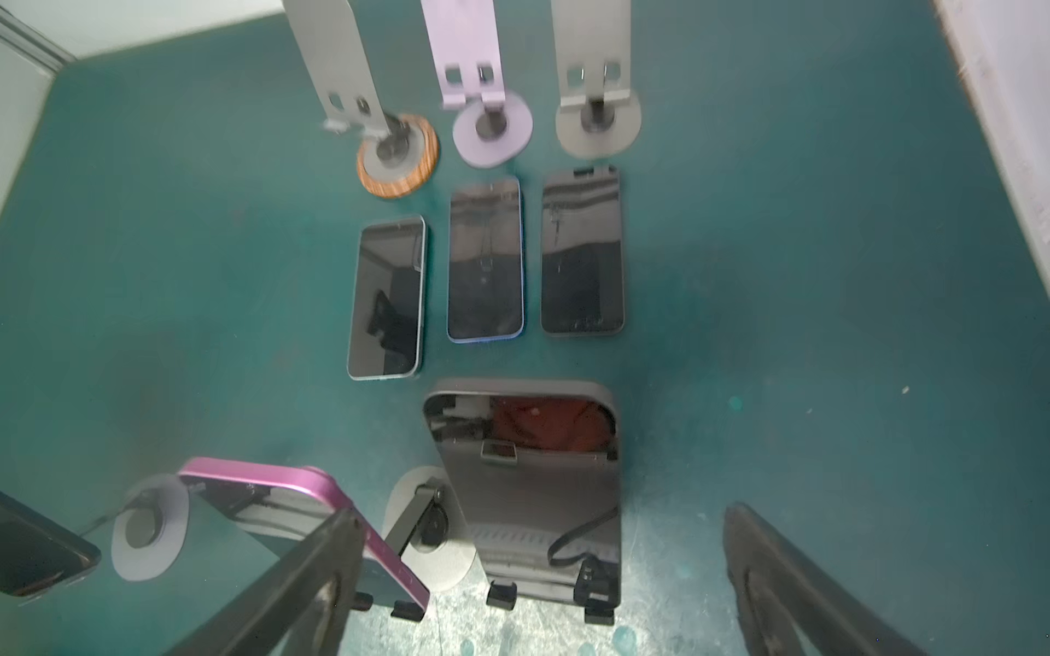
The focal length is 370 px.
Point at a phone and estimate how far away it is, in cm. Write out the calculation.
Location: (486, 269)
Endpoints: (485, 183), (485, 340)
Size in the image = 340 - 183 = 157 px
Real size ≈ 14.7 cm
Depth = focal length · real size / size in the image = 370 · 14.7 / 157 = 34.6 cm
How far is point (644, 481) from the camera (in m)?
0.273
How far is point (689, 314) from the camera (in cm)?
29.8
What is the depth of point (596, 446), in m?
0.124
